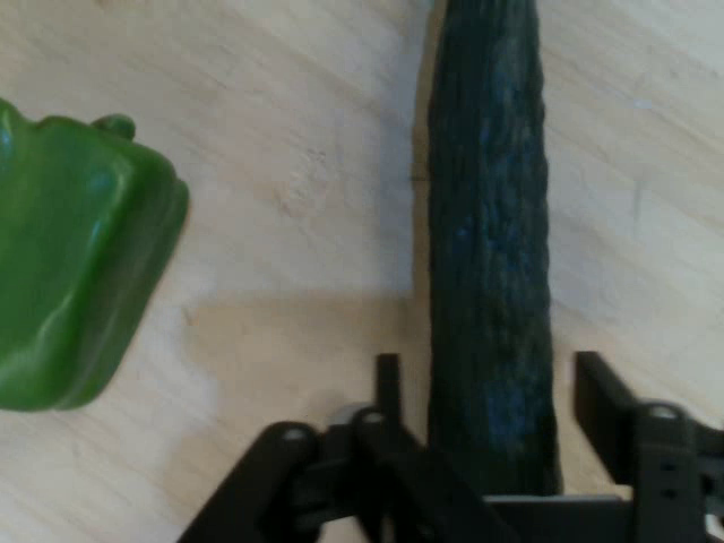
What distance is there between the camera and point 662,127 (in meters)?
0.22

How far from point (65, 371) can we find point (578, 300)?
0.497ft

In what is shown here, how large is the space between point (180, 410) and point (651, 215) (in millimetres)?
161

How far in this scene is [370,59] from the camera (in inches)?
8.90

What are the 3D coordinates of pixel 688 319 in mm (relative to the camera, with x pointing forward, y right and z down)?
(217, 102, 15)

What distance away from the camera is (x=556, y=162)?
223 mm

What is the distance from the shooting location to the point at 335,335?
0.714 ft

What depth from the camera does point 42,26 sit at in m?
0.23

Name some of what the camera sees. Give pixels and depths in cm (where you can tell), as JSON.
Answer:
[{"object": "cucumber", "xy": [490, 249]}, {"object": "green pepper", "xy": [69, 260], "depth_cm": 17.4}]

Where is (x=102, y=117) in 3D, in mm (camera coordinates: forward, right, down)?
(223, -84, -50)

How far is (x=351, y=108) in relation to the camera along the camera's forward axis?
0.23 meters

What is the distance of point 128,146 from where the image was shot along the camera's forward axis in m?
0.18

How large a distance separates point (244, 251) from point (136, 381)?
5.3 cm

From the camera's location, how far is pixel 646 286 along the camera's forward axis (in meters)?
0.22

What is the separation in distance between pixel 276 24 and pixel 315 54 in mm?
16
